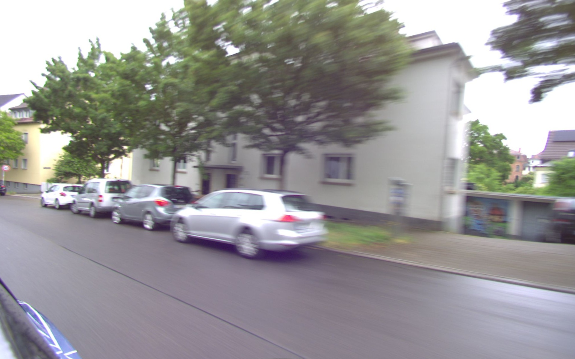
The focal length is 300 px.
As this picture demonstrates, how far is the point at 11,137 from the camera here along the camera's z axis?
98.0ft

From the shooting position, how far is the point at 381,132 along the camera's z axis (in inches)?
348

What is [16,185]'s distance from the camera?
34563 mm

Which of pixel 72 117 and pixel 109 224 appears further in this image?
pixel 72 117

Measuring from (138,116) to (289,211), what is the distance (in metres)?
12.3

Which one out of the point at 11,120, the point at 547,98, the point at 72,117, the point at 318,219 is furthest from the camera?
the point at 11,120

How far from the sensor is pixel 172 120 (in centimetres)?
1474

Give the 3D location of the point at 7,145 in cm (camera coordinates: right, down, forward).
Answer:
(-3222, -371, 3492)

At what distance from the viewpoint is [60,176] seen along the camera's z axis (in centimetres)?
3123

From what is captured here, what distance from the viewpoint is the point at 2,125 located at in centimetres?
3048

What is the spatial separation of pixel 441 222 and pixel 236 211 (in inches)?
283

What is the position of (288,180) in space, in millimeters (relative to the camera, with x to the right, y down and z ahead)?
(276, 108, 14327)

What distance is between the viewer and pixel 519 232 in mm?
15154

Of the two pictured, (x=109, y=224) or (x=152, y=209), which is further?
(x=109, y=224)

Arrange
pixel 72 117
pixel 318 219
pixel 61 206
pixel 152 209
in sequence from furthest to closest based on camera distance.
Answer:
1. pixel 72 117
2. pixel 61 206
3. pixel 152 209
4. pixel 318 219

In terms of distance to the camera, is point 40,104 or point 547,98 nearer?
point 547,98

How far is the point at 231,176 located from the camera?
17.3 m

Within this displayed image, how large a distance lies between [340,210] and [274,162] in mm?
4962

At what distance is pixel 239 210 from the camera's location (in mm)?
6639

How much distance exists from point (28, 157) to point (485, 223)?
42.6 metres

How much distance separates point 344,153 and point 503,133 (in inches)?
1986

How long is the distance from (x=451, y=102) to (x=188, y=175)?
15.7 meters

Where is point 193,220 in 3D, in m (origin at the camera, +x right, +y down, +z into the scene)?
(-2.27, 1.03, 7.55)
